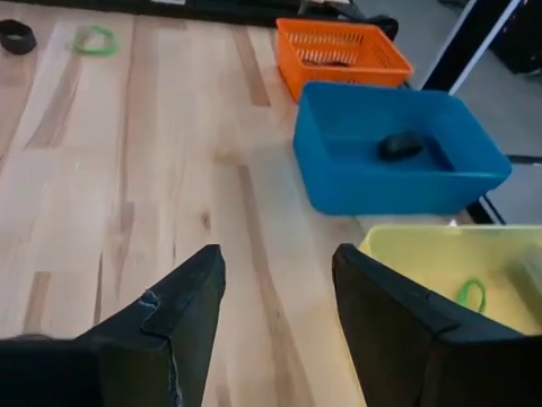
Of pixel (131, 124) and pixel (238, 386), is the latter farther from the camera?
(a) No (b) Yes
(a) No
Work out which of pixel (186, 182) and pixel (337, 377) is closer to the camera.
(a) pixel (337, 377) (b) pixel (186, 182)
(a) pixel (337, 377)
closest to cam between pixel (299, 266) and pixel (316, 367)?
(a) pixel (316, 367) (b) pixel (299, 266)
(a) pixel (316, 367)
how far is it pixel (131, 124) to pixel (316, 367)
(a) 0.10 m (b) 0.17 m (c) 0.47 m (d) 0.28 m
(d) 0.28 m
